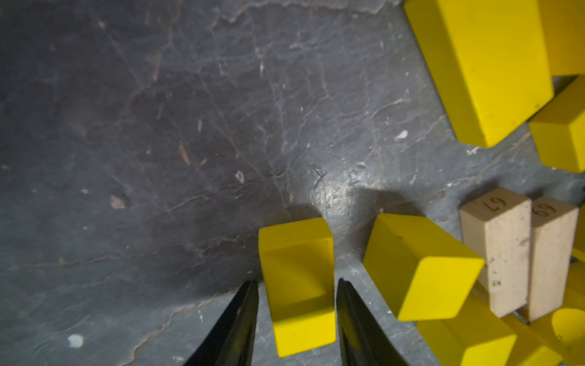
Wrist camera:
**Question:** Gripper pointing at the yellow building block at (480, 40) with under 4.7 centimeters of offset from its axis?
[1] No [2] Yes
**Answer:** 1

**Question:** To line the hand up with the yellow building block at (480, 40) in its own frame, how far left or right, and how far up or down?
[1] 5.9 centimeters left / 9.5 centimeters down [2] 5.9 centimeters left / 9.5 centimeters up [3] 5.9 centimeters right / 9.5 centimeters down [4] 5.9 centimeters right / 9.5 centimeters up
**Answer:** 4

